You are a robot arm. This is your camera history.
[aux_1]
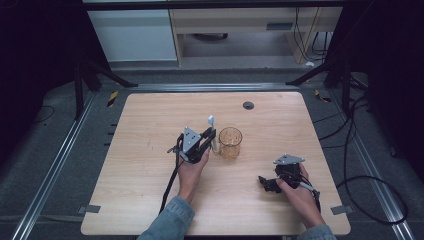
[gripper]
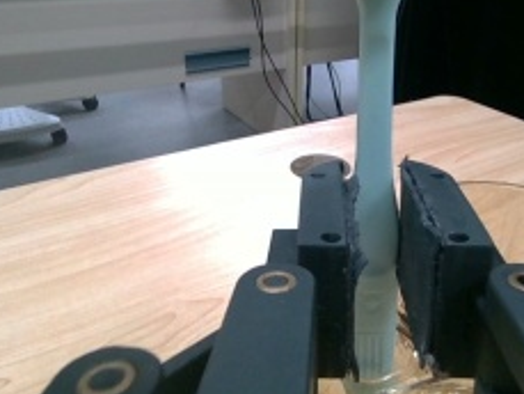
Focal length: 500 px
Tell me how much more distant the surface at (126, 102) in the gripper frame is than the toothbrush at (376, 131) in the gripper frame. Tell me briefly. Roughly 216 centimeters farther from the camera.
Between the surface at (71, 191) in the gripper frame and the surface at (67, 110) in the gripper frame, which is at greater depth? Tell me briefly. The surface at (67, 110) in the gripper frame is further away.
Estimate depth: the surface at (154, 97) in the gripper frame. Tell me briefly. Approximately 229 centimeters.
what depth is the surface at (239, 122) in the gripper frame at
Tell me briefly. 204 centimeters, roughly.
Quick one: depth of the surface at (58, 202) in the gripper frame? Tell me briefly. Roughly 37 centimeters from the viewpoint.
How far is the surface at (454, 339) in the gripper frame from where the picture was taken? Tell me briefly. Roughly 8 centimeters.
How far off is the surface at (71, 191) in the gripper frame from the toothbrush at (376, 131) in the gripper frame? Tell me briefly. Looks like 33 centimeters.
